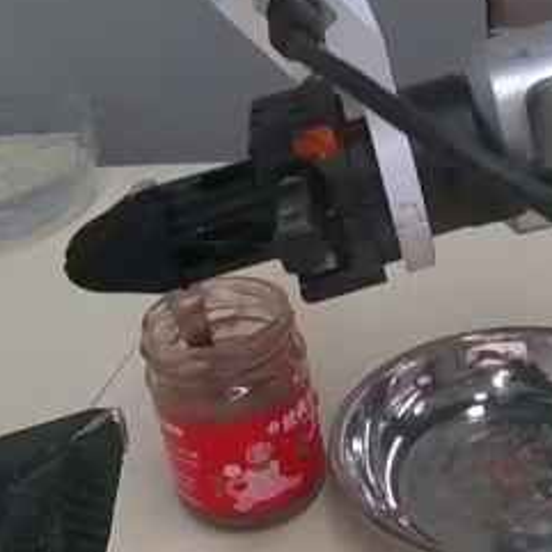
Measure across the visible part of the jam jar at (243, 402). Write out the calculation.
Real size ≈ 5.4 cm
Endpoints: (159, 420), (312, 388)
Size in the image = √((312 − 159)² + (420 − 388)²) = 156 px
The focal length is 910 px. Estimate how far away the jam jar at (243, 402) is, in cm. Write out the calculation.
Distance = focal length × real size / size in the image = 910 × 5.4 / 156 = 31.5 cm
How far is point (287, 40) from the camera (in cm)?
23.1
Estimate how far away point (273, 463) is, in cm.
31.6
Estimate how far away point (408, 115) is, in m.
0.238
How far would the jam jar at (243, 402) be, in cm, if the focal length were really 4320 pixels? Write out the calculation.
Distance = focal length × real size / size in the image = 4320 × 5.4 / 156 = 149.5 cm
